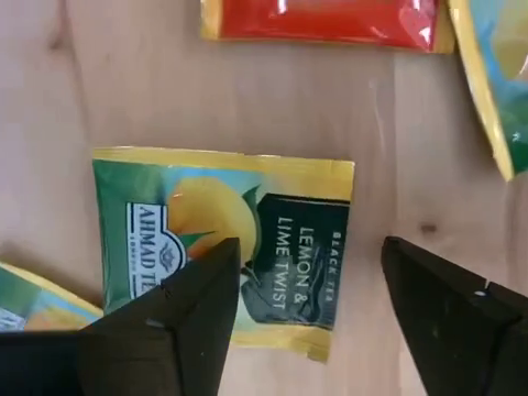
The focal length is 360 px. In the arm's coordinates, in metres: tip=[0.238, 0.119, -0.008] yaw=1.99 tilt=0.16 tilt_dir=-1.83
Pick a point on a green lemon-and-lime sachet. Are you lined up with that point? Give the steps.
Green lemon-and-lime sachet: pixel (265, 220)
Where the gripper would land: (321, 257)
Gap right in the picture ≈ -0.016 m
Gap up in the picture ≈ 0.013 m
Picture right, in the arm's axes = (cos(yaw), sin(yaw)) = (cos(1.99), sin(1.99)) = (-0.407, 0.913)
Picture up, in the arm's axes = (-sin(yaw), cos(yaw)) = (-0.913, -0.407)
Move = gap right × picture right + gap up × picture up = -0.016 × (-0.407, 0.913) + 0.013 × (-0.913, -0.407) = (-0.005, -0.020) m
Goal = tip + move = (0.238, 0.119) + (-0.005, -0.020) = (0.233, 0.099) m
Length of the move = √((-0.005)² + (-0.020)²) = 0.021 m
Lined up (within 0.02 m)? 0.021 ≥ 0.02, so no
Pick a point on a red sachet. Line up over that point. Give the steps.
Red sachet: pixel (320, 20)
Where the gripper would land: (321, 257)
Gap right in the picture ≈ -0.002 m
Gap up in the picture ≈ 0.065 m
Picture right, in the arm's axes = (cos(yaw), sin(yaw)) = (cos(1.99), sin(1.99)) = (-0.407, 0.913)
Picture up, in the arm's axes = (-sin(yaw), cos(yaw)) = (-0.913, -0.407)
Move = gap right × picture right + gap up × picture up = -0.002 × (-0.407, 0.913) + 0.065 × (-0.913, -0.407) = (-0.059, -0.028) m
Goal = tip + move = (0.238, 0.119) + (-0.059, -0.028) = (0.179, 0.091) m
Length of the move = √((-0.059)² + (-0.028)²) = 0.065 m
Lined up before the move (within 0.02 m)? 0.065 ≥ 0.02, so no
